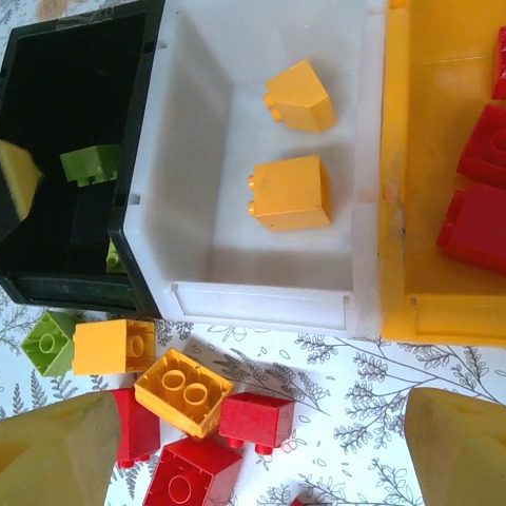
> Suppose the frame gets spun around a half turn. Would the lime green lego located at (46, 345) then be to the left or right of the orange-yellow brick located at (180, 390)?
right
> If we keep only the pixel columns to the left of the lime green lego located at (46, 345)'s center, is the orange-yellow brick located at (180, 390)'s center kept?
no
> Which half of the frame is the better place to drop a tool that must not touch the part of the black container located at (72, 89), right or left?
right
